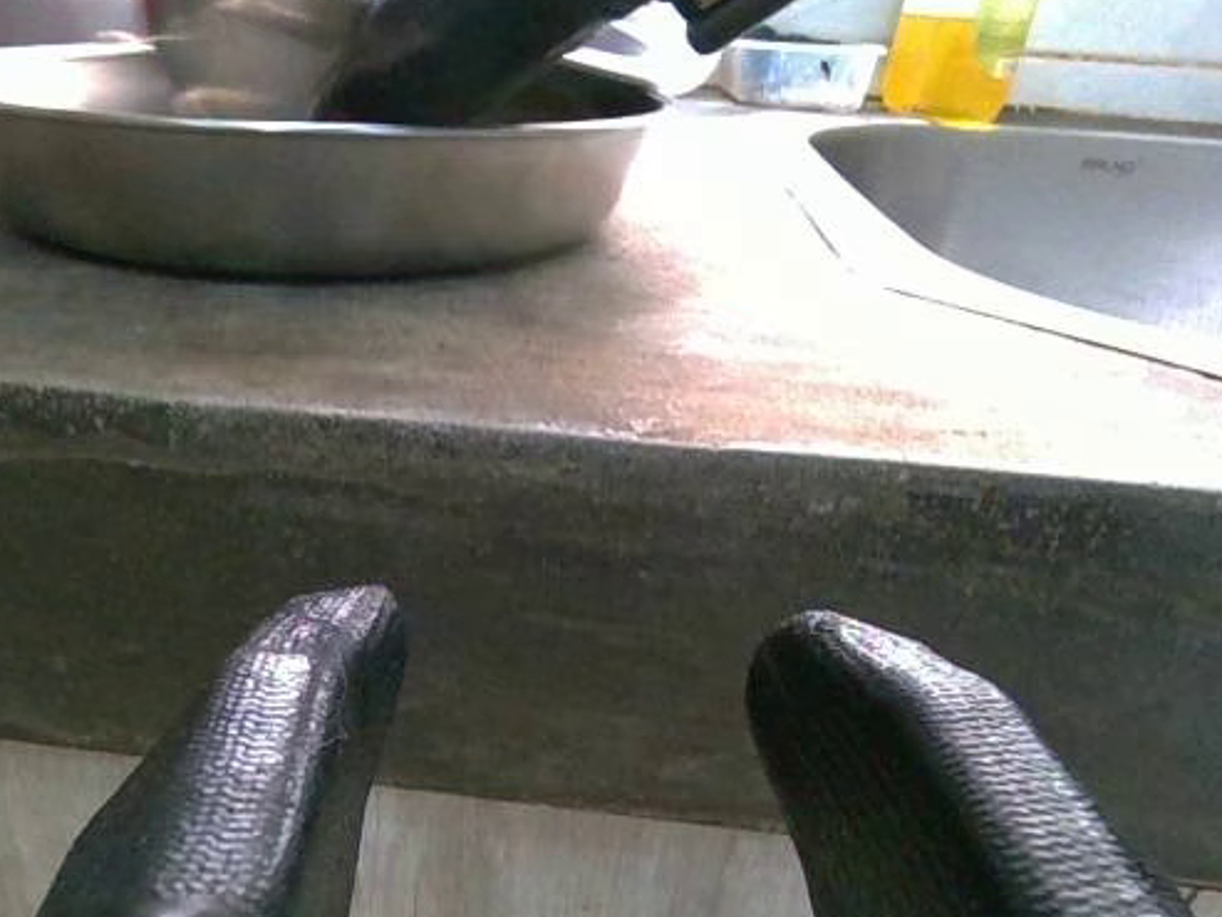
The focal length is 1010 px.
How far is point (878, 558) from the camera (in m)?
0.156
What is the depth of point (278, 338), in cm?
18.5
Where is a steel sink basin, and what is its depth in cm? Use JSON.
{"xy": [1138, 241], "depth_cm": 60.3}
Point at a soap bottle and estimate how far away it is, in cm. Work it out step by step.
Position in the image: (967, 6)
Opposite edges: (904, 11), (1025, 40)
Apparent span = sqrt((1025 - 904)^2 + (40 - 11)^2) = 124 px
True span: about 6.8 cm
Depth = focal length * true span / apparent span = 1010 * 6.8 / 124 = 55.4 cm
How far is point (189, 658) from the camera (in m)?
0.182
